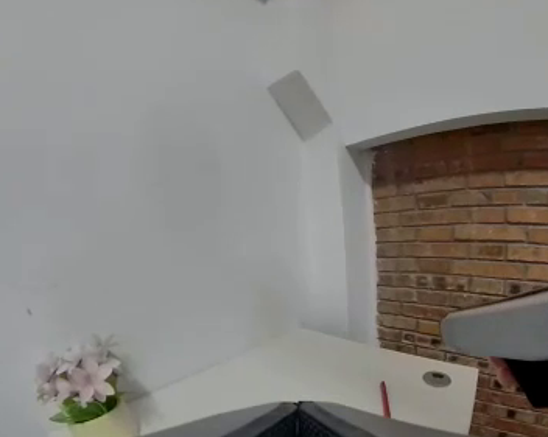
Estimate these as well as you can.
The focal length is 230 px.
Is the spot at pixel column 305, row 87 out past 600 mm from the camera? Yes
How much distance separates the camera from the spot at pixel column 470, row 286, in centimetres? 62.4
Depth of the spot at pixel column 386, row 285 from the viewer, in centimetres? 86.2
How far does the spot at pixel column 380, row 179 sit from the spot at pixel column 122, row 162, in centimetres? 88.3
